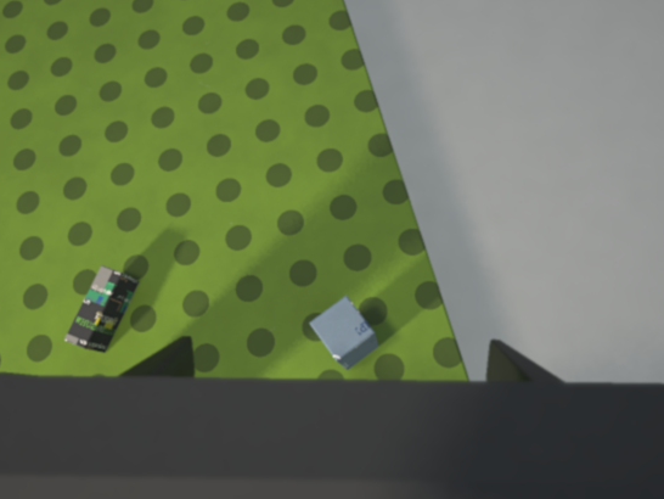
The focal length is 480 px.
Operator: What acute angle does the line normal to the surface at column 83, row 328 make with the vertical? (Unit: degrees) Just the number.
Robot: 0
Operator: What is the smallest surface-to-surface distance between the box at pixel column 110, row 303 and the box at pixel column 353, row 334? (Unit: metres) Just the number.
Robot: 0.154
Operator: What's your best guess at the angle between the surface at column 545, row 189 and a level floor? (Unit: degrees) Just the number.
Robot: 0
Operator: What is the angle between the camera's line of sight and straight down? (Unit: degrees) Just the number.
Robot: 20
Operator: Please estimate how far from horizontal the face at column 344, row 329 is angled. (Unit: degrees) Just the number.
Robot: 0
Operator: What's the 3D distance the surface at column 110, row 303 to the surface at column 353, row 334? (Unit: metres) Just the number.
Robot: 0.190
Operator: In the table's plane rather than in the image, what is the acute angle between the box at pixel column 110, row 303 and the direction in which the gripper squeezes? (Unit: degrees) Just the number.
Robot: 69
